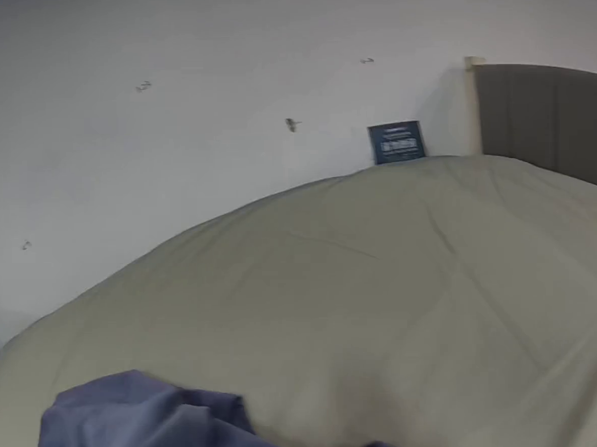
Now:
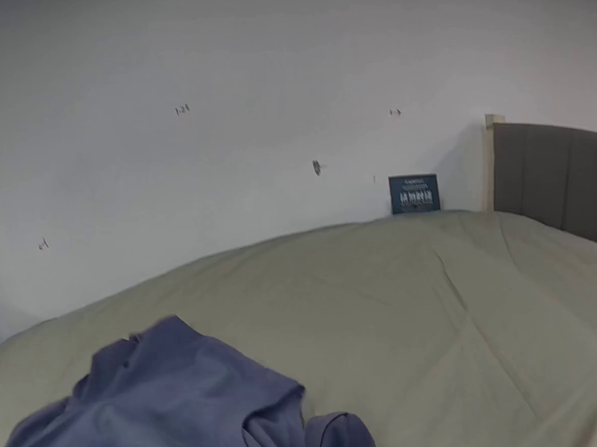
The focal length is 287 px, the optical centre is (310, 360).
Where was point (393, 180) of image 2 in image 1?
[372, 130]
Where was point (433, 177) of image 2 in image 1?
[416, 124]
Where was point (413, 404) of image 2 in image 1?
[404, 362]
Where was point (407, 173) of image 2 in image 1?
[387, 121]
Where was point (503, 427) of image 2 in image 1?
[502, 380]
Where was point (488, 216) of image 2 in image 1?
[476, 160]
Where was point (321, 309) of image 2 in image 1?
[304, 269]
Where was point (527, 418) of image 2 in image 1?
[528, 370]
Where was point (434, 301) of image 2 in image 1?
[423, 250]
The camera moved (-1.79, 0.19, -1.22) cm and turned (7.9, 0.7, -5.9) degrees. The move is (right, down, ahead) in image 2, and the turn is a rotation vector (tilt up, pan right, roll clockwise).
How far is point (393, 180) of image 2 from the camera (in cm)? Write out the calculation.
Same point in image 1: (372, 130)
Lens distortion: too large to triangulate
Estimated depth ~ 76.6 cm
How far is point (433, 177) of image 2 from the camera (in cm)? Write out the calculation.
Same point in image 1: (416, 124)
Lens distortion: too large to triangulate
Estimated depth ~ 76.4 cm
